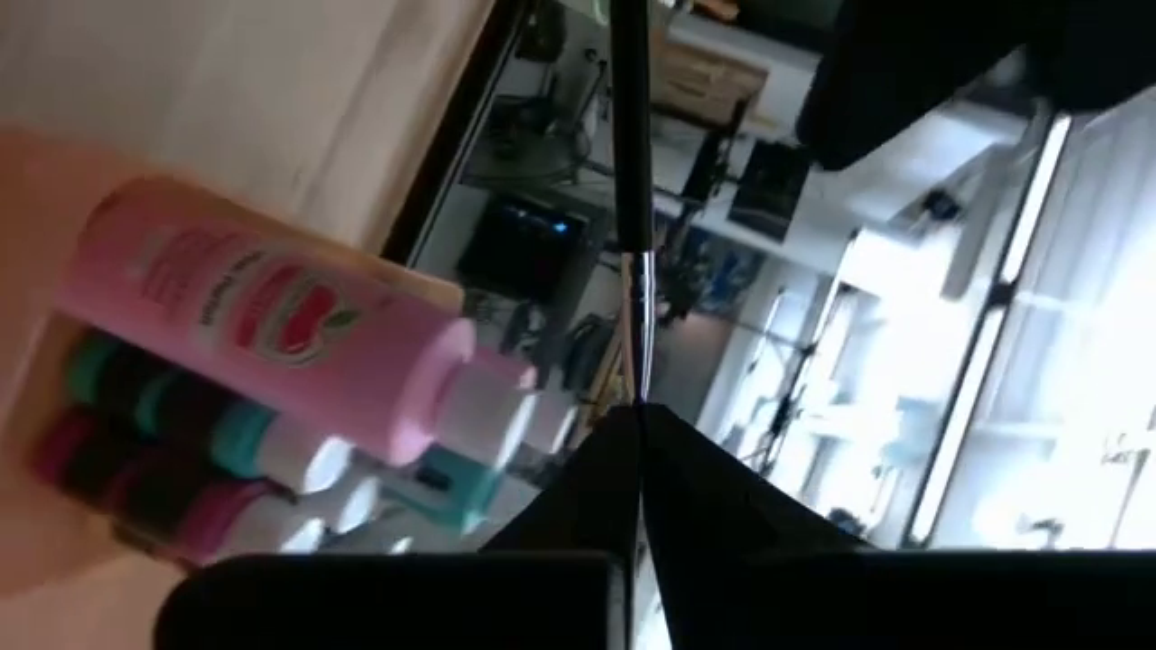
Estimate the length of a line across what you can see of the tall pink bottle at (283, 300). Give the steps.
Real size ≈ 4.6 cm
Endpoints: (241, 390), (308, 248)
Size in pixels = √((308 − 241)² + (390 − 248)²) = 157 px
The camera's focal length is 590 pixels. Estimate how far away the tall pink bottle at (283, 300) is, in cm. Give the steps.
Depth = focal length × real size ÷ size in pixels = 590 × 4.6 ÷ 157 = 17.3 cm
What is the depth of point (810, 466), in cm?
383.8
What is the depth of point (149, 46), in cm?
19.0
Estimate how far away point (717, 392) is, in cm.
389.8
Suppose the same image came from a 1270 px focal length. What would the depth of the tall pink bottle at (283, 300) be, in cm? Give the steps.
Depth = focal length × real size ÷ size in pixels = 1270 × 4.6 ÷ 157 = 37.2 cm
